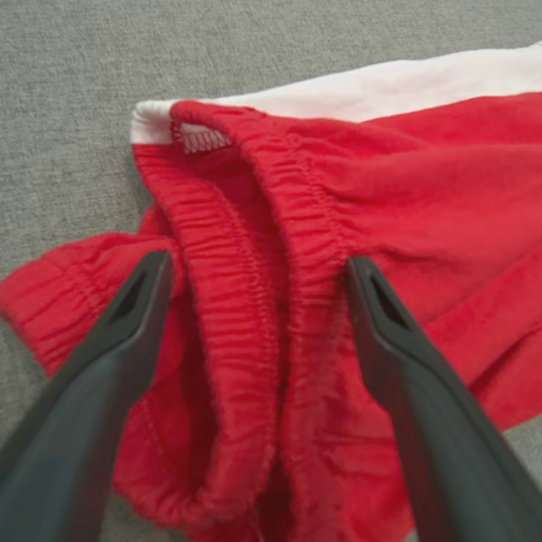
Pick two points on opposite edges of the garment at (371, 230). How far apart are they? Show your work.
True size ~ 14.3 cm
Edge pixels: (266, 91), (518, 422)
Size in pixels = sqrt((518 - 266)**2 + (422 - 91)**2) = 416 px
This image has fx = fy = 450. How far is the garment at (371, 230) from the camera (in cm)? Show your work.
Depth = focal length * true size / size in pixels = 450 * 14.3 / 416 = 15.5 cm
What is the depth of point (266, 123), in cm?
12.8
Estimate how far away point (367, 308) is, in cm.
9.0
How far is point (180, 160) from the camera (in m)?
0.134
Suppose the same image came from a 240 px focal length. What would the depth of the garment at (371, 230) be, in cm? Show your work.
Depth = focal length * true size / size in pixels = 240 * 14.3 / 416 = 8.2 cm
